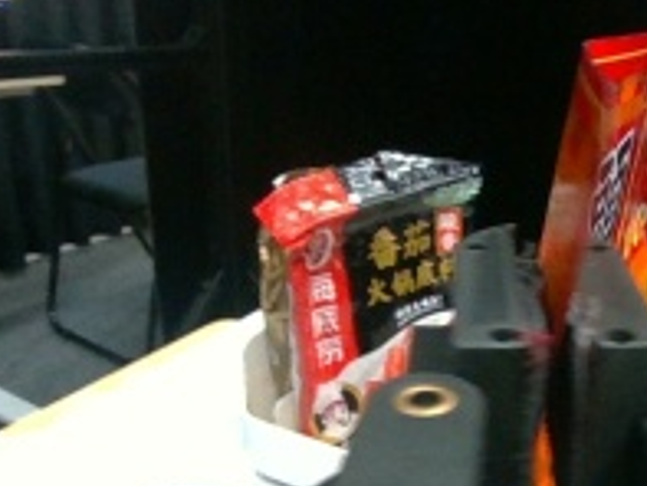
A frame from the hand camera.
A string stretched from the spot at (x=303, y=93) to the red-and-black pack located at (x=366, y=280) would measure 3.4 feet.
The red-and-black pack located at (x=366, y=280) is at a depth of 1.5 feet.
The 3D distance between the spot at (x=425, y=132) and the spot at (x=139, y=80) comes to 2.0 feet.
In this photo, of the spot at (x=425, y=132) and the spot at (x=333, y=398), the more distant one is the spot at (x=425, y=132).
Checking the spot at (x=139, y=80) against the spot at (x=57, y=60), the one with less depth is the spot at (x=57, y=60).
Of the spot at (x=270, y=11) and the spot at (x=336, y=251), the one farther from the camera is the spot at (x=270, y=11).
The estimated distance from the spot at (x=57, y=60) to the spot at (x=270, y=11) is 1.3 feet.
